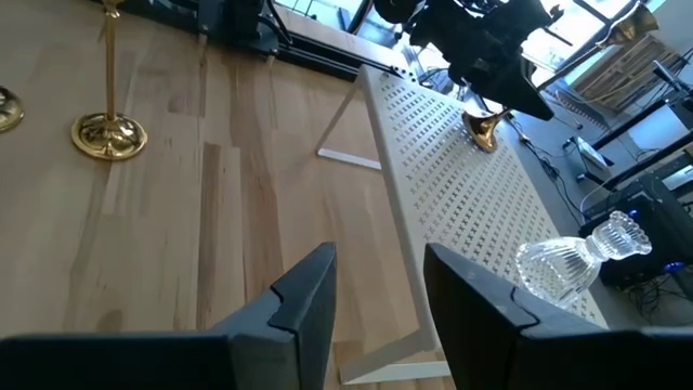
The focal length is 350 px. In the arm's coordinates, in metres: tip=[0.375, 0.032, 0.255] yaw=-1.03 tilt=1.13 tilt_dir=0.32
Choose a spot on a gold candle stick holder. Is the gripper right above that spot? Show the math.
Gold candle stick holder: pixel (109, 135)
Spot straight below the gripper: below the picture
Error right in the picture ≈ -0.187 m
Error up in the picture ≈ 0.235 m
Picture right, in the arm's axes = (cos(yaw), sin(yaw)) = (cos(-1.03), sin(-1.03)) = (0.515, -0.857)
Picture up, in the arm's axes = (-sin(yaw), cos(yaw)) = (0.857, 0.515)
Move = error right * picture right + error up * picture up = -0.187 * (0.515, -0.857) + 0.235 * (0.857, 0.515) = (0.105, 0.281) m
Target = tip + move = (0.375, 0.032) + (0.105, 0.281) = (0.480, 0.313) m
Distance to move = sqrt(0.105^2 + 0.281^2) = 0.300 m
Lined up (within 0.02 m)? 0.300 >= 0.02, so no
